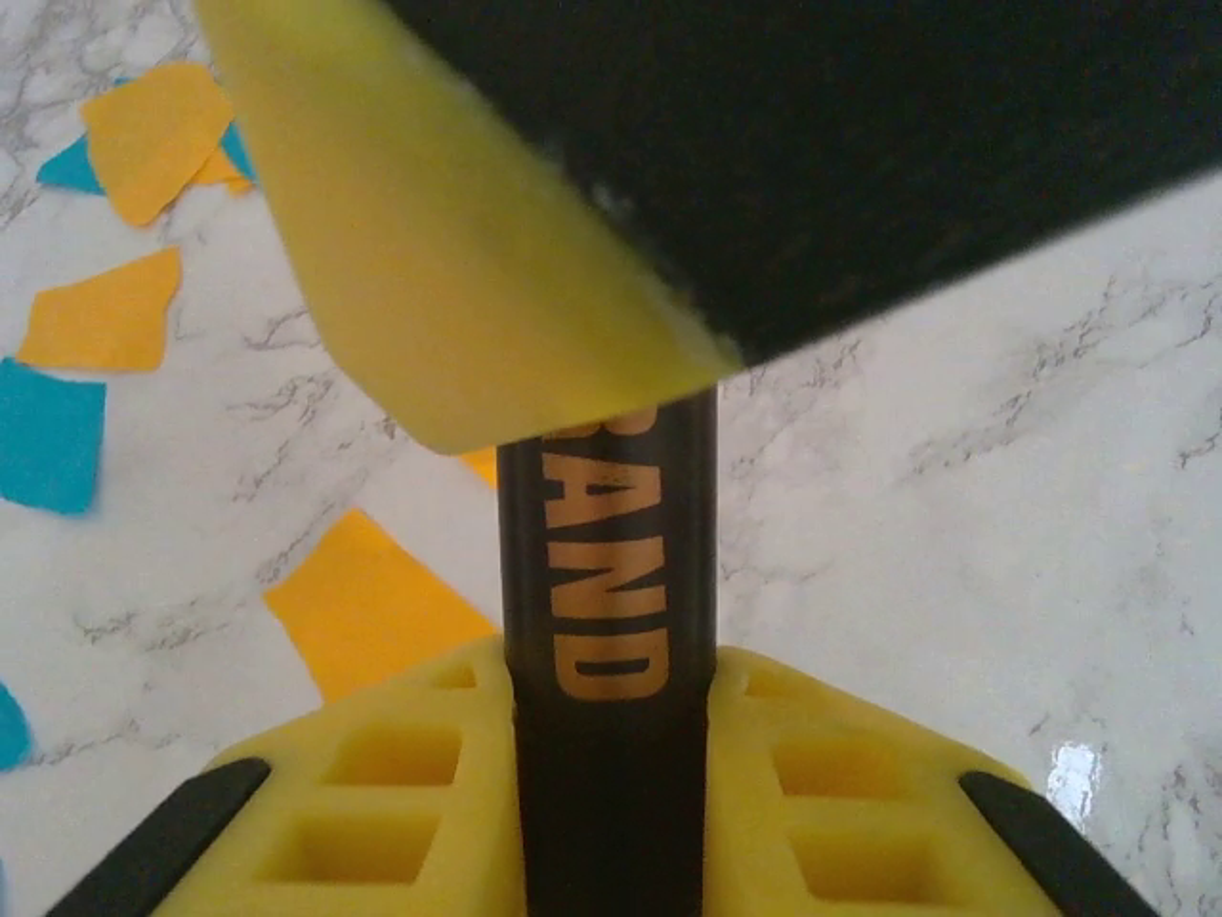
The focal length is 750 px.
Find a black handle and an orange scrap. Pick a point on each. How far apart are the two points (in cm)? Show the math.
Black handle: at (608, 574), depth ~ 7.1 cm
Orange scrap: at (363, 602), depth ~ 21.5 cm
Gap across the image ~ 7.7 cm
Depth gap = 21.5 - 7.1 = 14.4 cm
Distance = sqrt(gap across the image**2 + depth gap**2) = sqrt(7.7**2 + 14.4**2) = 16.3 cm
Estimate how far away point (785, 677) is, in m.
0.076
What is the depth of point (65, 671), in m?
0.212
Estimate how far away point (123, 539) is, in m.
0.227
